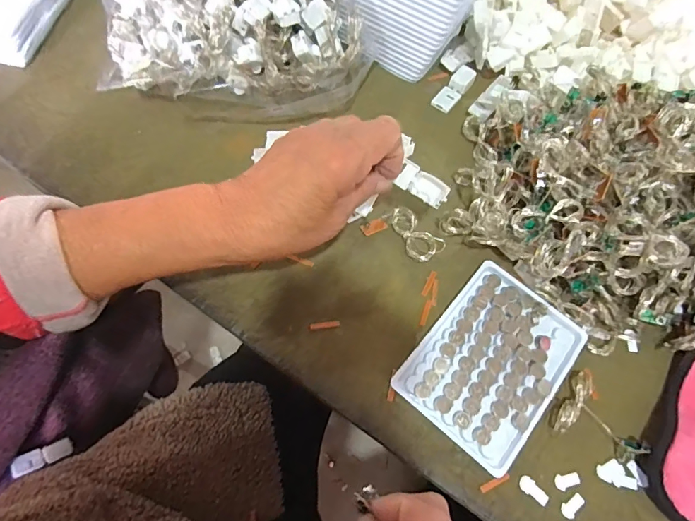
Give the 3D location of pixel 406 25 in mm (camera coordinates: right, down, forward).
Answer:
(53, -210, 394)

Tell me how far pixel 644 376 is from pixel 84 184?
47.1 cm

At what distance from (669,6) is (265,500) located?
53.9 cm

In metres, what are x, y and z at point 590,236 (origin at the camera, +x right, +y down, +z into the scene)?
(0.179, -0.017, 0.326)

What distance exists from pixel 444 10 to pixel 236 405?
1.343ft

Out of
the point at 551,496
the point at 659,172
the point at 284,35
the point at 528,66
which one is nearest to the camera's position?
the point at 551,496

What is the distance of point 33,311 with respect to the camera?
9.31 inches

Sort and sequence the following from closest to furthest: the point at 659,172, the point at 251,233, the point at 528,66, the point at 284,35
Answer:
the point at 251,233 → the point at 659,172 → the point at 284,35 → the point at 528,66

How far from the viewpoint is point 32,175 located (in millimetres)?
361

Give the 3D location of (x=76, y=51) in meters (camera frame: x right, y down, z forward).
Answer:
(-0.251, -0.193, 0.408)

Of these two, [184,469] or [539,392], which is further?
[184,469]

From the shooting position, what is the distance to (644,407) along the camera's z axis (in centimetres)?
32.6

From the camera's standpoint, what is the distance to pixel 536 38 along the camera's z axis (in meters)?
0.408

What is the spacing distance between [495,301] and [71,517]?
36.1 cm

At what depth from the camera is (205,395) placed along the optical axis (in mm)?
441

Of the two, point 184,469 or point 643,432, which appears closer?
point 643,432

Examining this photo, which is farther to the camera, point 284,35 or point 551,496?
point 284,35

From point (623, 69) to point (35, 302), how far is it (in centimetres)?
49.8

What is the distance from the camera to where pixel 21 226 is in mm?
232

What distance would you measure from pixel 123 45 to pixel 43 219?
221 mm

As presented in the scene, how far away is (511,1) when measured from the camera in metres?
0.432

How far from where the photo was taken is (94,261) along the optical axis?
9.61 inches

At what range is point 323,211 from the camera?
0.272 m
